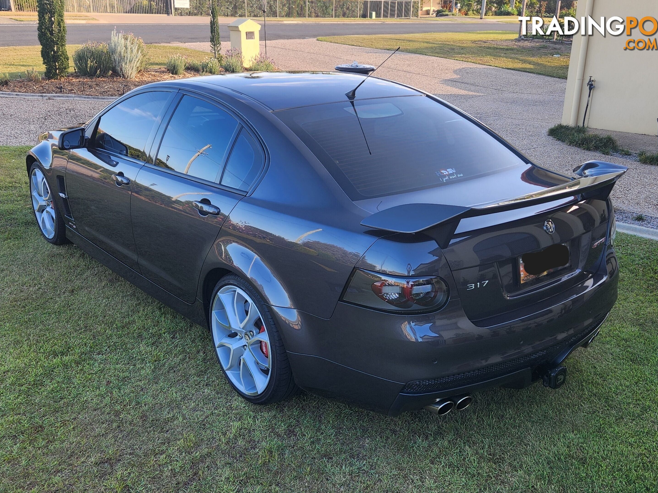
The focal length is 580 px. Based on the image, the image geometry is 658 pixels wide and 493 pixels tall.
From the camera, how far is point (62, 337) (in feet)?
11.9

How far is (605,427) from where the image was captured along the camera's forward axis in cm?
281

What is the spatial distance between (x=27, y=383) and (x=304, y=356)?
165 centimetres

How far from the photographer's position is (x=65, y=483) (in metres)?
2.52

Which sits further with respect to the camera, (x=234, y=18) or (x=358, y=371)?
(x=234, y=18)

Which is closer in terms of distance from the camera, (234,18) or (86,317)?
(86,317)

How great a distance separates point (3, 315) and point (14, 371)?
0.77 m

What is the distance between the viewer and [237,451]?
107 inches

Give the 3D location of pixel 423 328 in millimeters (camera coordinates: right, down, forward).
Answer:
(379, 331, 2312)

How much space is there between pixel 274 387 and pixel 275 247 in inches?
28.2

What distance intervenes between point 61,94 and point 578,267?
12492 millimetres

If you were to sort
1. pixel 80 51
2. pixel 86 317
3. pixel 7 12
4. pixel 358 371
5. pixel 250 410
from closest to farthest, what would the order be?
pixel 358 371, pixel 250 410, pixel 86 317, pixel 80 51, pixel 7 12

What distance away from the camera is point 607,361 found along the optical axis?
3363 mm

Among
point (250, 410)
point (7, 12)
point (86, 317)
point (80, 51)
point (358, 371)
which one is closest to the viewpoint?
point (358, 371)

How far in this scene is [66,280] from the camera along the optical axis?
14.5 feet

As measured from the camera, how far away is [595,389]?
3113 mm

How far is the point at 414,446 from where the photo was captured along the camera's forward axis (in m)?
2.75

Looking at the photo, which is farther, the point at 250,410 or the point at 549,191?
the point at 250,410

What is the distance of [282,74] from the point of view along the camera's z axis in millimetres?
3918

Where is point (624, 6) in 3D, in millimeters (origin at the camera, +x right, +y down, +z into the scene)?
(5040, -4101, 9812)

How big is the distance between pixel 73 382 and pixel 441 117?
2.60 m

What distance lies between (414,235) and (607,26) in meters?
9.76

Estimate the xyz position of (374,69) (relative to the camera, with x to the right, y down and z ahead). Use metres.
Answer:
(0.32, -1.23, 4.02)
